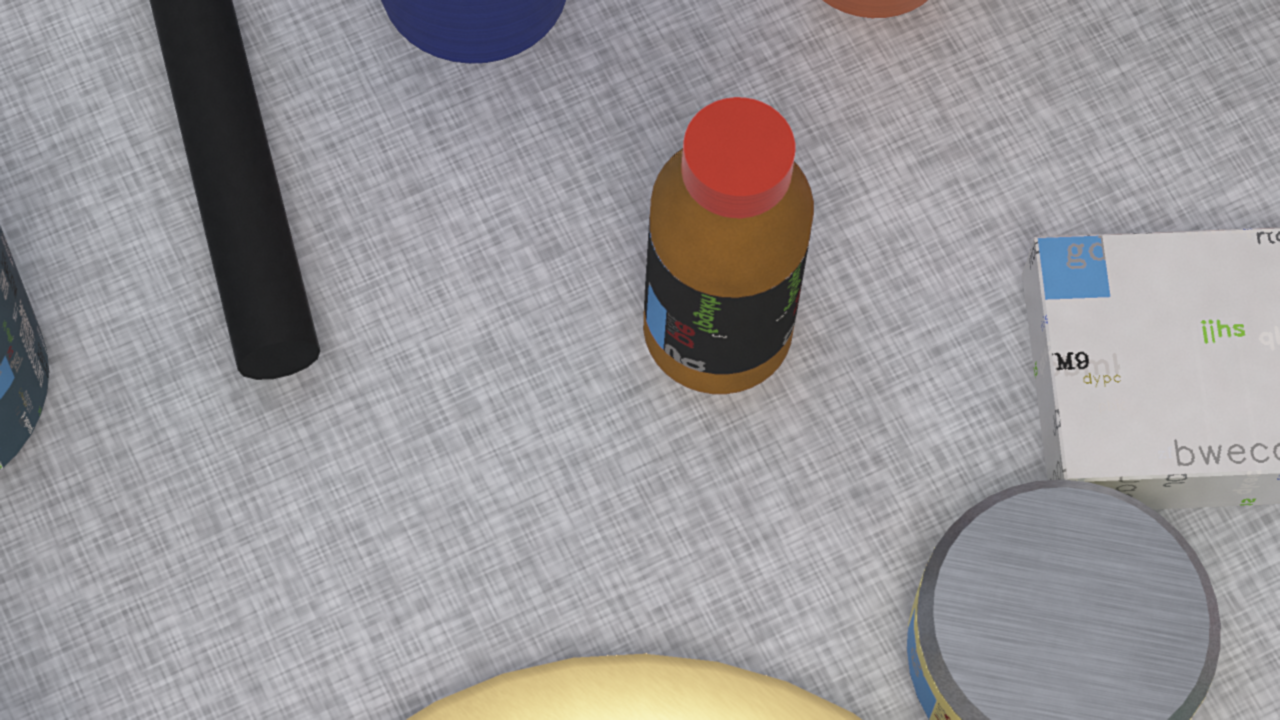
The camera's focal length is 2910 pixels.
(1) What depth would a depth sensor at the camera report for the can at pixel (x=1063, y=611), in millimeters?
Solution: 809 mm
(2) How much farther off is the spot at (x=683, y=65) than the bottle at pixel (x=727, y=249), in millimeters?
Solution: 125 mm
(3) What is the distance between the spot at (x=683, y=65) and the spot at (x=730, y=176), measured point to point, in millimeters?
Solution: 151 mm
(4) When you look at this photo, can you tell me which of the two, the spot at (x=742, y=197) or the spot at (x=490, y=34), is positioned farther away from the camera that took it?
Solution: the spot at (x=490, y=34)
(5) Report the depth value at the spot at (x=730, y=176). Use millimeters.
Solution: 773 mm
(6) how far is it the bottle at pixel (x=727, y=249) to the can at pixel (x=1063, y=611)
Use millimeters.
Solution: 138 mm
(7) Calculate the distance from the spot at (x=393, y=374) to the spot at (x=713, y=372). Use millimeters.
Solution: 97 mm
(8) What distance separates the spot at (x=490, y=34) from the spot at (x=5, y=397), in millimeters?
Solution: 187 mm
